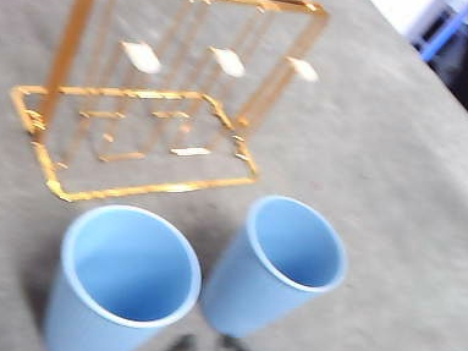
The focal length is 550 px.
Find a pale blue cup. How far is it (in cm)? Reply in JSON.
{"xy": [127, 281], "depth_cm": 39.1}
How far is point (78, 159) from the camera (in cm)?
49.7
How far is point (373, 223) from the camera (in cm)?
63.8
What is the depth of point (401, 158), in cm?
74.6
